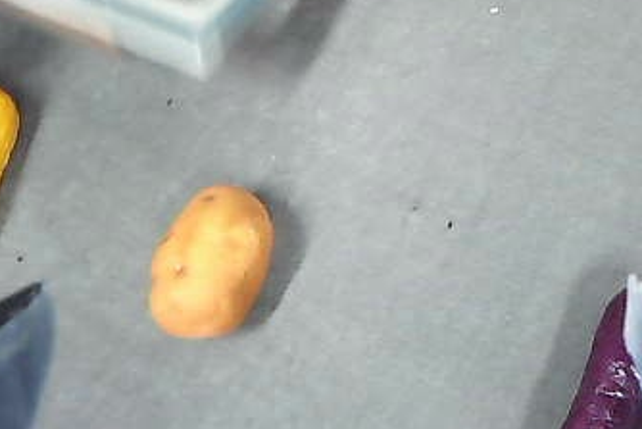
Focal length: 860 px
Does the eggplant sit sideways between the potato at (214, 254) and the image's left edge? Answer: No
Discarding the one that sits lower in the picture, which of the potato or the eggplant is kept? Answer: The potato
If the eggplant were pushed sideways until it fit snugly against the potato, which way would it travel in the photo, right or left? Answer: Left
